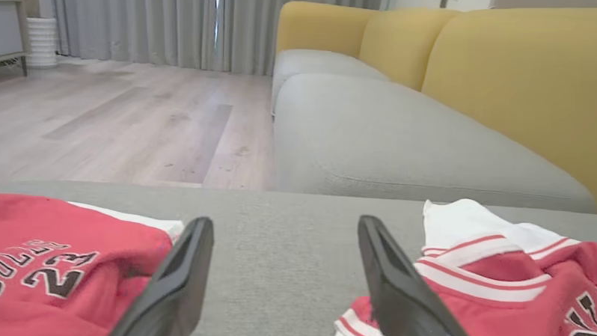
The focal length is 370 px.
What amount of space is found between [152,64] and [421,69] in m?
2.684

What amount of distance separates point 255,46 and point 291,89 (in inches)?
95.00

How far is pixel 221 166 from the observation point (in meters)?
1.429

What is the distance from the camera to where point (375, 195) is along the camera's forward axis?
24.19 inches

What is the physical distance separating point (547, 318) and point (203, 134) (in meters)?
1.691

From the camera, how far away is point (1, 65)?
263.9 cm

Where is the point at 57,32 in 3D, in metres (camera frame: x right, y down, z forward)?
(-2.212, -1.250, 3.337)

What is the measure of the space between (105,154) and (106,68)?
79.75 inches

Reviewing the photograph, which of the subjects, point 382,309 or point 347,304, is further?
point 347,304

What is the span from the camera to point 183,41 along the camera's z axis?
3490mm

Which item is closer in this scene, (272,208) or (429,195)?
(272,208)

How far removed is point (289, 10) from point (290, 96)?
1.740 metres

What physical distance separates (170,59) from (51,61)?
103.8 centimetres

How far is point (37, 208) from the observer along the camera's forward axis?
256 mm

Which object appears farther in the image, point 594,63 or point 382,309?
point 594,63

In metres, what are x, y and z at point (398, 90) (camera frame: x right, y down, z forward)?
(0.357, -0.277, 1.354)

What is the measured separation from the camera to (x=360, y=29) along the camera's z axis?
271.1 cm

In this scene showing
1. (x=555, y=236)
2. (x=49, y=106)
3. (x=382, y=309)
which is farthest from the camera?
(x=49, y=106)

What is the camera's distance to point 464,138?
79.9cm

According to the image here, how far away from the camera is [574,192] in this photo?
2.242 ft

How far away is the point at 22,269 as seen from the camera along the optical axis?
7.61 inches

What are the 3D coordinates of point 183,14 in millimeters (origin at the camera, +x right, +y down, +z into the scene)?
(-1050, -1399, 3412)

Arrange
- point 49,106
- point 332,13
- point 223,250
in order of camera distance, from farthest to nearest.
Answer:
point 332,13 → point 49,106 → point 223,250
